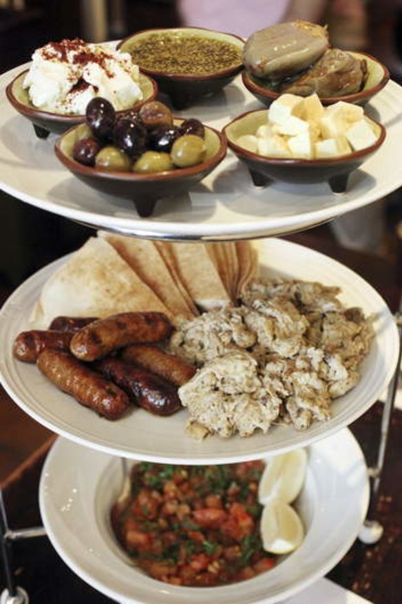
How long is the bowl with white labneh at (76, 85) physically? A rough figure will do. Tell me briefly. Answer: Best guess, 9 cm.
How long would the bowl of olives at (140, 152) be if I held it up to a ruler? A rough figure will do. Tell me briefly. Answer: close to 10 cm
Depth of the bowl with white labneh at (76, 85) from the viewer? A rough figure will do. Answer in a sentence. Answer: It's about 79 cm away.
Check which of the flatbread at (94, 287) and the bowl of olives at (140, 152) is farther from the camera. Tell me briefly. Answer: The flatbread.
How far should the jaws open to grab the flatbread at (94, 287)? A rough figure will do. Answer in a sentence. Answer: I'd estimate 8 cm.
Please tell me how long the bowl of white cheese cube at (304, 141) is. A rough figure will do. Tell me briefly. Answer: Probably 9 cm.
